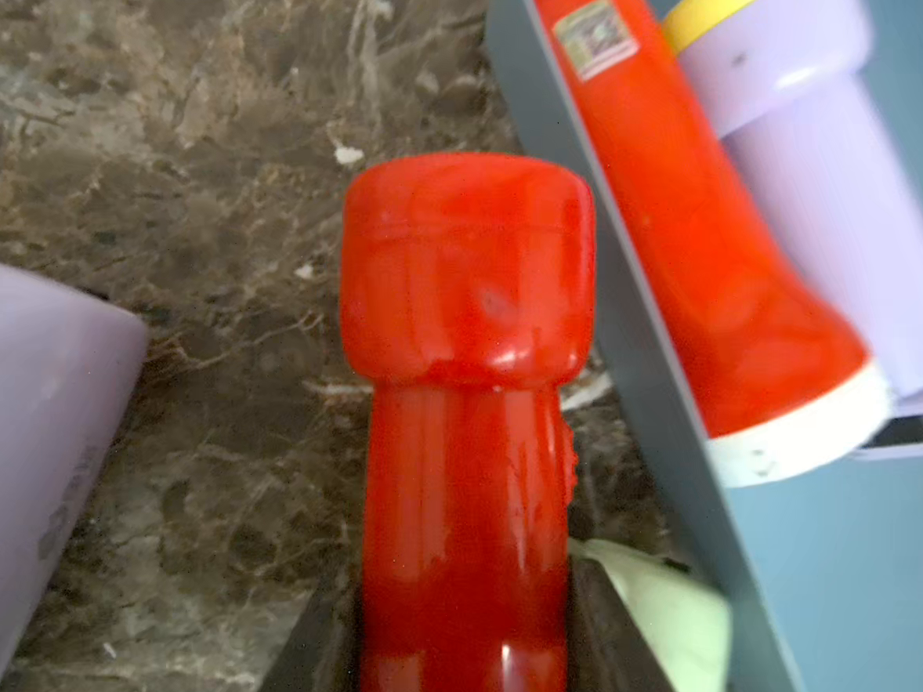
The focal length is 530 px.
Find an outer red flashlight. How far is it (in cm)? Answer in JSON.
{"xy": [469, 232], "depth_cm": 7.8}
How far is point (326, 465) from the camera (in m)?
0.129
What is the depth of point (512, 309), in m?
0.078
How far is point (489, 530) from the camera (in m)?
0.078
